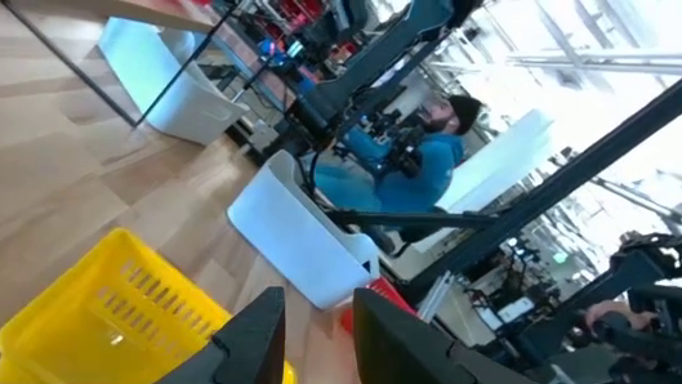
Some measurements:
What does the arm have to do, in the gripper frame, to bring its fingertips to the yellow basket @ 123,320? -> Left 119 millimeters / down 90 millimeters / forward 141 millimeters.
